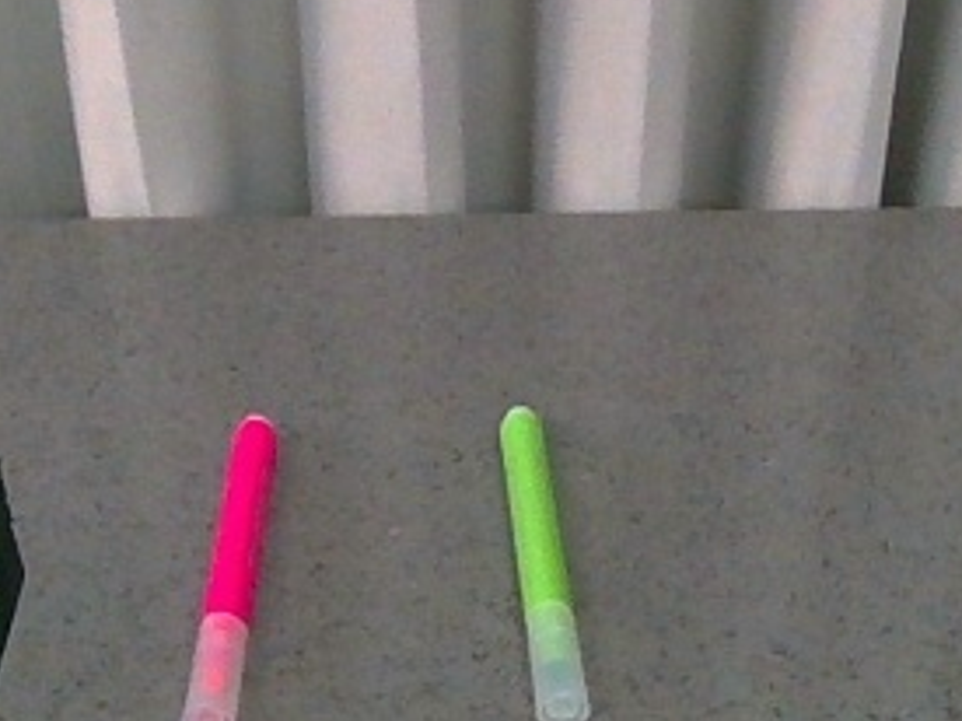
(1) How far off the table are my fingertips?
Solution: 0.27 metres
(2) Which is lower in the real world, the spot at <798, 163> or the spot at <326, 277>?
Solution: the spot at <326, 277>
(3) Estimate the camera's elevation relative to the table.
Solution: 0.34 metres
